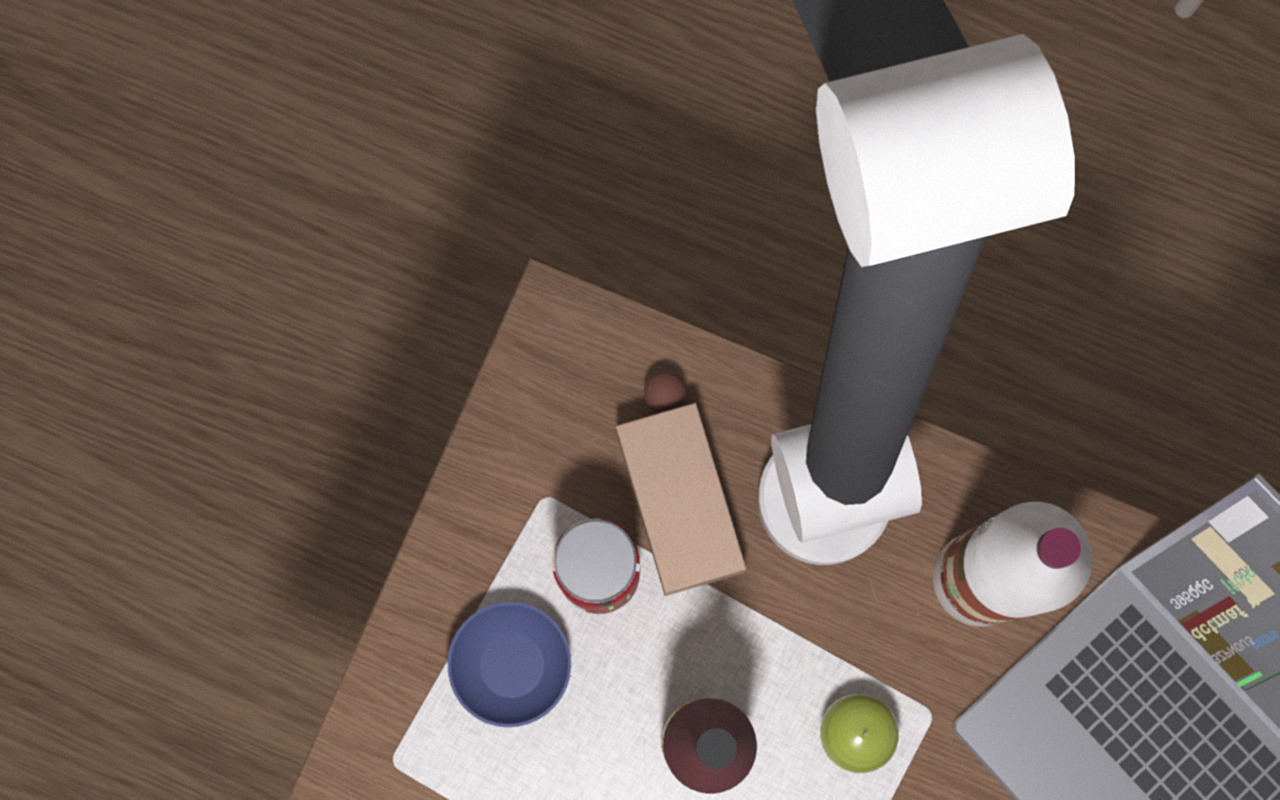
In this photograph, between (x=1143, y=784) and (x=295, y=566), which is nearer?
(x=1143, y=784)

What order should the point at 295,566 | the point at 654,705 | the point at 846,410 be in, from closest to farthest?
1. the point at 846,410
2. the point at 654,705
3. the point at 295,566

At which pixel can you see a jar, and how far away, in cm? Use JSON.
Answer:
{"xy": [596, 566], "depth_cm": 145.5}

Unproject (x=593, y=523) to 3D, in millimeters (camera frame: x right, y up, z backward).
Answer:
(-40, -106, -1461)

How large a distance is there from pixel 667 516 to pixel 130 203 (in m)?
1.26

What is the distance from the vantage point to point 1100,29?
8.253ft

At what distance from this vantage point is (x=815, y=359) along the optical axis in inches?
95.54

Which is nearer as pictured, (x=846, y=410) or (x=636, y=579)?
(x=846, y=410)

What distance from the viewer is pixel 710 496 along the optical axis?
5.094ft

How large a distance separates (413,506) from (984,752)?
1063 millimetres

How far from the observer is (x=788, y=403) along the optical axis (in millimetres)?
1620

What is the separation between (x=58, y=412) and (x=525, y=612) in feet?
3.71

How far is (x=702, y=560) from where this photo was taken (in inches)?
60.72

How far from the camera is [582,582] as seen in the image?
4.765 feet

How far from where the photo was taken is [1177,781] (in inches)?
60.78

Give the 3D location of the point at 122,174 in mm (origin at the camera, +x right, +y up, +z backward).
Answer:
(-750, 327, -2477)

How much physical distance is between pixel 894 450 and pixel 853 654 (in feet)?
1.23

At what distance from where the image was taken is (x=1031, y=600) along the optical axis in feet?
4.40
